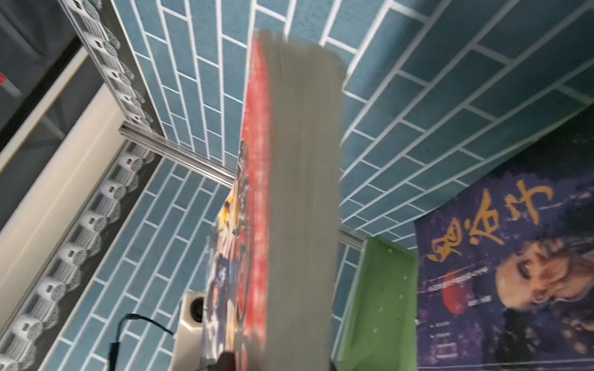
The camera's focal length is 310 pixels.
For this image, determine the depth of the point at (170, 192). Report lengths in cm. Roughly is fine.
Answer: 75
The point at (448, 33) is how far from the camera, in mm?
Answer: 292
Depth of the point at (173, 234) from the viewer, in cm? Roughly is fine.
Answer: 72
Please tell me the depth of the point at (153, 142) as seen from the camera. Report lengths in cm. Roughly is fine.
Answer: 75
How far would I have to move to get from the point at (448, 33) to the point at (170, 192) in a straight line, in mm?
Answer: 655
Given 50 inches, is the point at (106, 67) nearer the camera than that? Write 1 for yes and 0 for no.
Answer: 1
